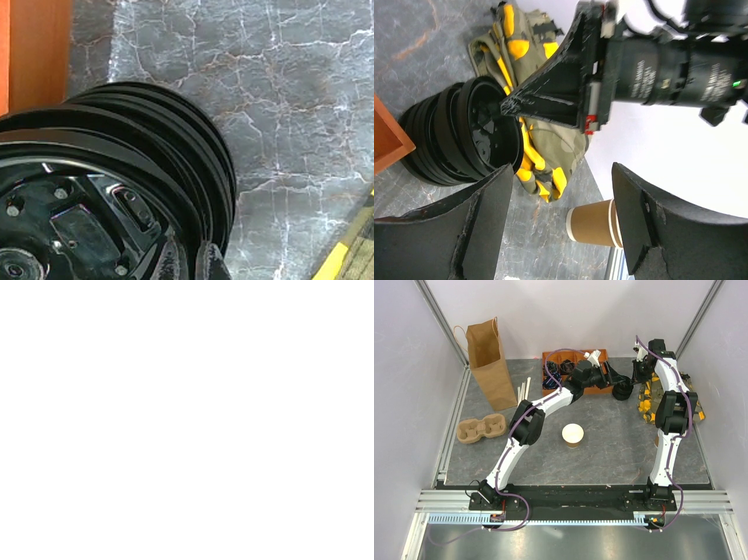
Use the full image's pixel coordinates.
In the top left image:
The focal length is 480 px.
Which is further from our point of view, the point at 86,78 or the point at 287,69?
the point at 86,78

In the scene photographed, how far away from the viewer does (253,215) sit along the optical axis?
0.221 m

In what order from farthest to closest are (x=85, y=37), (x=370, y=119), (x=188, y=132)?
1. (x=85, y=37)
2. (x=370, y=119)
3. (x=188, y=132)

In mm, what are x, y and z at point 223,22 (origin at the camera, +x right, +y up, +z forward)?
(15, 48, 204)

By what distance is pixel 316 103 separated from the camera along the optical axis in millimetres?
203

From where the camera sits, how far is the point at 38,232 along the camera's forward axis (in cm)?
15.4

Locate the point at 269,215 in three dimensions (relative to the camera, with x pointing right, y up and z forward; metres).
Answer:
(0.038, -0.035, 0.219)

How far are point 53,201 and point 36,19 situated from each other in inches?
3.11

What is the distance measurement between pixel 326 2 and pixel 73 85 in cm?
11.6

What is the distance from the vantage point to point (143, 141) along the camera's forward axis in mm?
148

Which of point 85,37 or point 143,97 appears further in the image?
point 85,37

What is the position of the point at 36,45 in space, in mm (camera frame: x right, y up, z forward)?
(-59, 36, 194)

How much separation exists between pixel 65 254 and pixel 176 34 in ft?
0.341

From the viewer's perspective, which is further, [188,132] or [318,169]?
[318,169]

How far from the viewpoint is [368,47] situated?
0.193 meters

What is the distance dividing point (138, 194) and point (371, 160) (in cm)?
11.0

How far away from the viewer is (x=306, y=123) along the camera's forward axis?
0.673 ft

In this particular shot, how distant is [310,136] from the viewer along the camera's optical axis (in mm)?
206

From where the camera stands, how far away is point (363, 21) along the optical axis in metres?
0.191

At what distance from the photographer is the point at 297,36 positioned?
0.198 metres

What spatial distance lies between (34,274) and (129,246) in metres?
0.033

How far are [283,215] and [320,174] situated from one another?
0.026 meters

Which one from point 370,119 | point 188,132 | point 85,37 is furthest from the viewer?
point 85,37
